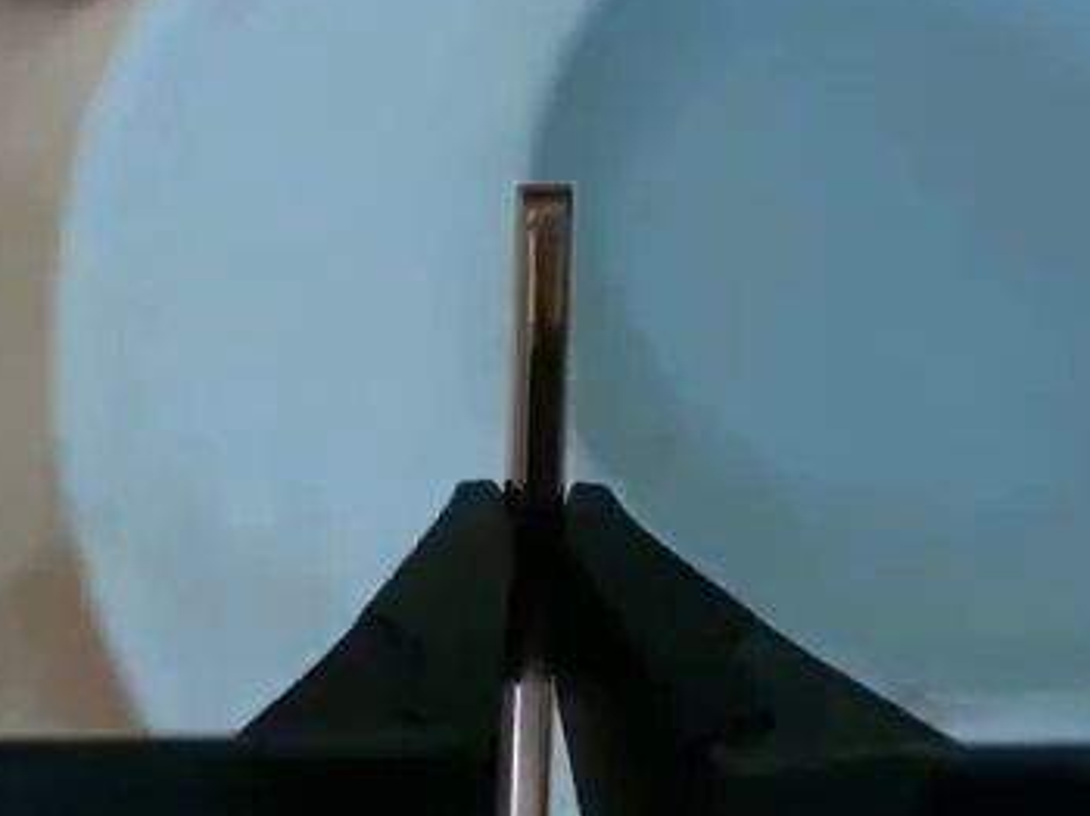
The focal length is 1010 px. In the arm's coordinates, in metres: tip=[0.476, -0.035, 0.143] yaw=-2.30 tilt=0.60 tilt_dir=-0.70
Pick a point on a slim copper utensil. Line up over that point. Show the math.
Slim copper utensil: pixel (540, 375)
Spot straight below the gripper: (495, 569)
Offset right in the picture ~ 0.001 m
Offset up in the picture ~ 0.014 m
Picture right, in the arm's axes = (cos(yaw), sin(yaw)) = (cos(-2.30), sin(-2.30)) = (-0.666, -0.746)
Picture up, in the arm's axes = (-sin(yaw), cos(yaw)) = (0.746, -0.666)
Move = offset right * picture right + offset up * picture up = 0.001 * (-0.666, -0.746) + 0.014 * (0.746, -0.666) = (0.010, -0.010) m
Goal = tip + move = (0.476, -0.035) + (0.010, -0.010) = (0.486, -0.045) m
Length of the move = sqrt(0.010**2 + (-0.010)**2) = 0.014 m
Lined up to begin with (within 0.02 m)? 0.014 < 0.02, so yes
